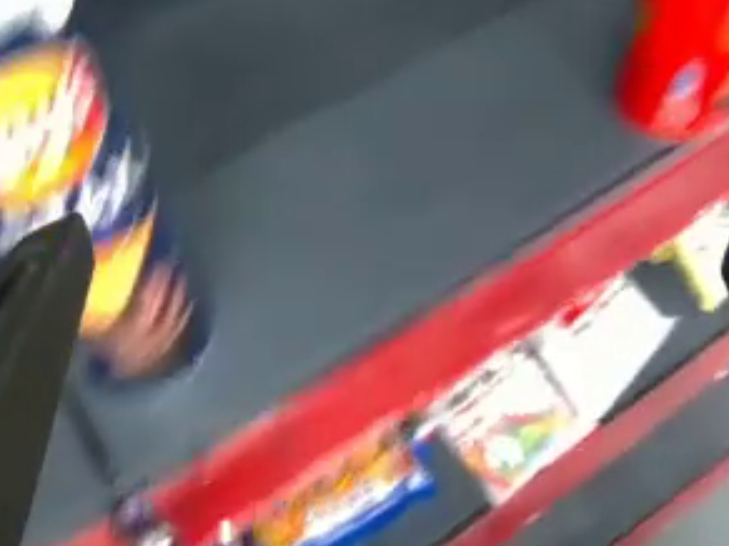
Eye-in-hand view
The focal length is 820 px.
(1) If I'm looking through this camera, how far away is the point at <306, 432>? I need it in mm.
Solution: Approximately 371 mm
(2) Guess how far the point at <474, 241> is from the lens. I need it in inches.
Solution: Approximately 16.1 in
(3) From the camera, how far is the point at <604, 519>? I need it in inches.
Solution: Approximately 44.9 in
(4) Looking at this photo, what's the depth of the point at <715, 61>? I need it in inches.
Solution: Approximately 15.8 in
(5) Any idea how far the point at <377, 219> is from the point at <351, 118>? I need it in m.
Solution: Approximately 0.074 m
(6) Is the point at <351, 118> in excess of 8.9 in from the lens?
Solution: Yes
